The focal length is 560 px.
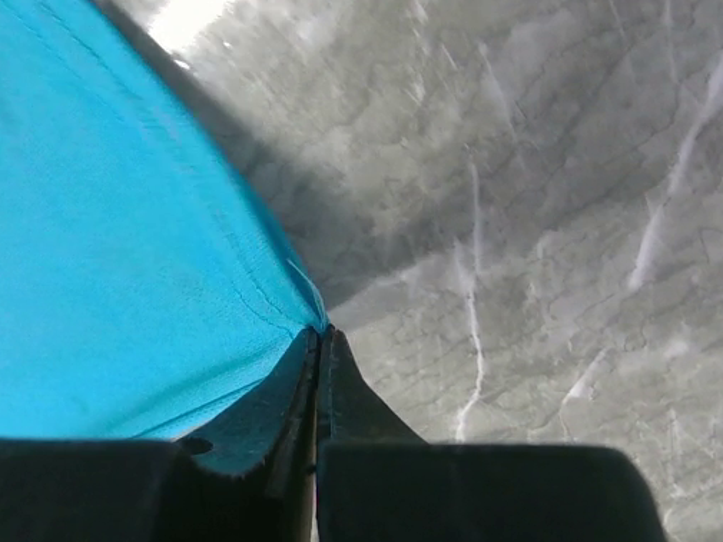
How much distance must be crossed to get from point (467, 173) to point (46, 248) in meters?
0.13

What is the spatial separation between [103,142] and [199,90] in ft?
0.10

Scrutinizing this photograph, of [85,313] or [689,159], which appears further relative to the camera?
[85,313]

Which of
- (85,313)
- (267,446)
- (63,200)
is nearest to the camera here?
(267,446)

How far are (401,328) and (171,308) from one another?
7.3 centimetres

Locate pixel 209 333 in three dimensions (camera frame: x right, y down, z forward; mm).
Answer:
(-49, 20, 179)

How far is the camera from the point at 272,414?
0.09m

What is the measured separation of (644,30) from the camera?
0.12 meters

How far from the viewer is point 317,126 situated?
14.1 cm

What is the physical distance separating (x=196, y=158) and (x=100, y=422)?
0.12 meters

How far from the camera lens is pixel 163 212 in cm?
15.7

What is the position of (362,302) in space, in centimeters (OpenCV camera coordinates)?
(0.0, 0.9, 17.0)

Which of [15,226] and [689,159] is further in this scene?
[15,226]

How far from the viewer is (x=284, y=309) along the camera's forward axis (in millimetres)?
169

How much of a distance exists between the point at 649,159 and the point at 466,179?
43mm

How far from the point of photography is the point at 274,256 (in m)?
0.16

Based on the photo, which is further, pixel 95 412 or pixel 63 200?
pixel 95 412

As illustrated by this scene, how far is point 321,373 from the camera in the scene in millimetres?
111

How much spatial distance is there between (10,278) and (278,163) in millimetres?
102

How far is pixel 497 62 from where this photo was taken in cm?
12.9

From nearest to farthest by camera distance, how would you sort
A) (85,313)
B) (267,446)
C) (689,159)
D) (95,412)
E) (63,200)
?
(267,446) → (689,159) → (63,200) → (85,313) → (95,412)

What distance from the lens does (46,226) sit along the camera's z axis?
16.5 centimetres

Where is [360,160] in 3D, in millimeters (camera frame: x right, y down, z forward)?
(-1, -28, 145)
